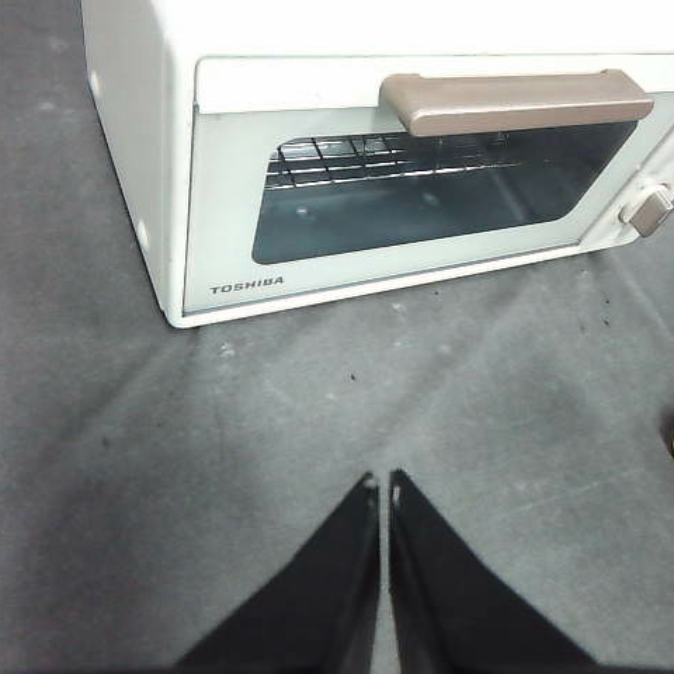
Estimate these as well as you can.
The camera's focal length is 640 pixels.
Input: How far is the handle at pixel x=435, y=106 displaced sideways from the gripper fingers?
Output: right: 2.0 centimeters
Input: How much more must the gripper move forward for its fingers to be level with the handle?
Output: 15.2 centimeters
